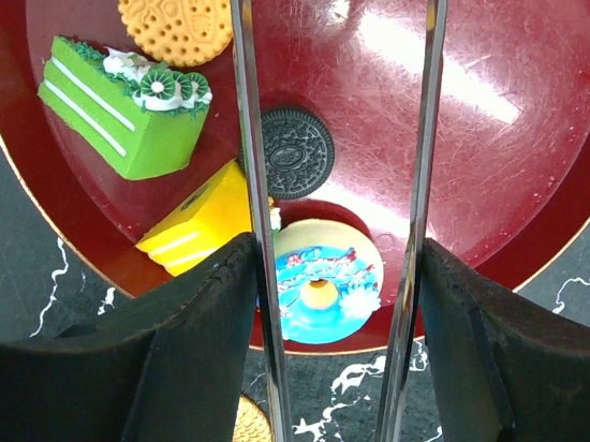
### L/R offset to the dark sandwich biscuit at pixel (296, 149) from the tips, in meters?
Left: 0.020 meters

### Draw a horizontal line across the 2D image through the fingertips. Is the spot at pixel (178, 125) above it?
Yes

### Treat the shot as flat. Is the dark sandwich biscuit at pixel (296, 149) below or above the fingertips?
Above

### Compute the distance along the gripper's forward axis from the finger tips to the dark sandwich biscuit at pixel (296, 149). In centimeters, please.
Around 7.4 centimeters

